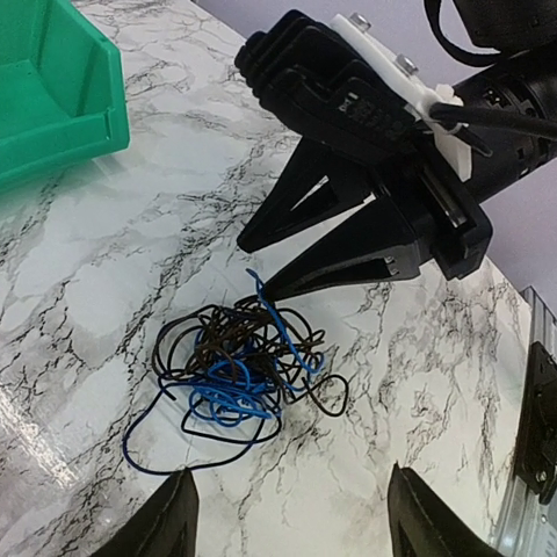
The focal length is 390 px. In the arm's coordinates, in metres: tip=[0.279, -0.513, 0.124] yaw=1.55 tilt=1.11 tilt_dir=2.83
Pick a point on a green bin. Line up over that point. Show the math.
Green bin: at (24, 76)
Spot straight below the gripper: (185, 502)
Gap right in the picture ≈ -0.200 m
Gap up in the picture ≈ 0.285 m
Picture right, in the arm's axes = (cos(yaw), sin(yaw)) = (cos(1.55), sin(1.55)) = (0.021, 1.000)
Picture up, in the arm's axes = (-sin(yaw), cos(yaw)) = (-1.000, 0.021)
Move = gap right × picture right + gap up × picture up = -0.200 × (0.021, 1.000) + 0.285 × (-1.000, 0.021) = (-0.289, -0.194) m
New position = tip + move = (0.279, -0.513) + (-0.289, -0.194) = (-0.010, -0.707) m
Distance to move = √((-0.289)² + (-0.194)²) = 0.348 m
Lined up to begin with (within 0.02 m)? 0.348 ≥ 0.02, so no
